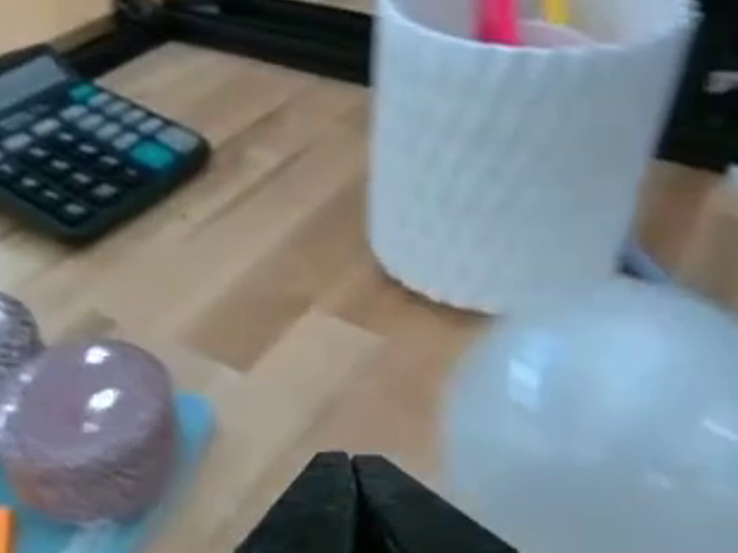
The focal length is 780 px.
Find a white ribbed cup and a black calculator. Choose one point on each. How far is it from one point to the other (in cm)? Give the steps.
White ribbed cup: at (518, 131), depth ~ 28.5 cm
Black calculator: at (51, 152), depth ~ 43.3 cm
Offset across the image ~ 21.2 cm
Depth offset = 43.3 - 28.5 = 14.8 cm
Distance = sqrt(offset across the image**2 + depth offset**2) = sqrt(21.2**2 + 14.8**2) = 25.9 cm
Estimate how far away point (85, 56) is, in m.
0.561
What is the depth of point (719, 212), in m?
0.402
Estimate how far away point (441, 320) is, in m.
0.349
